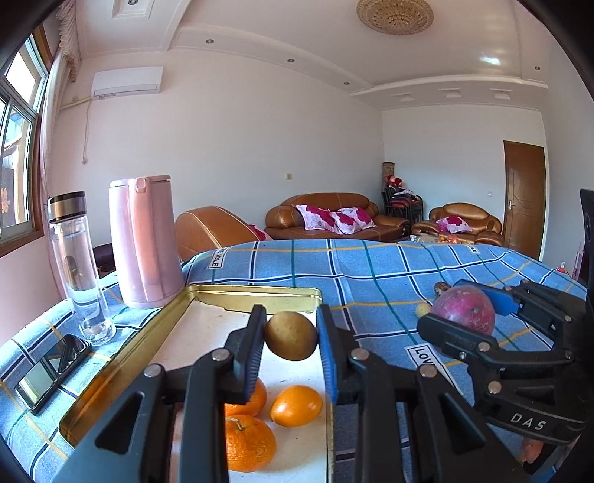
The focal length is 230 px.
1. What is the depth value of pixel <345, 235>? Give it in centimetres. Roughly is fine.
253 centimetres
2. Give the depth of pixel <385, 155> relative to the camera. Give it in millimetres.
4181 millimetres
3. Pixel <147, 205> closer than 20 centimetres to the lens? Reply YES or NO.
NO
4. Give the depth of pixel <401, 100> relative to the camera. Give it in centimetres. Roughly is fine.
321 centimetres
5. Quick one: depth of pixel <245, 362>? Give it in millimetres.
76 millimetres
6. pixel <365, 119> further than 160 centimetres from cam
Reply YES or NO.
YES
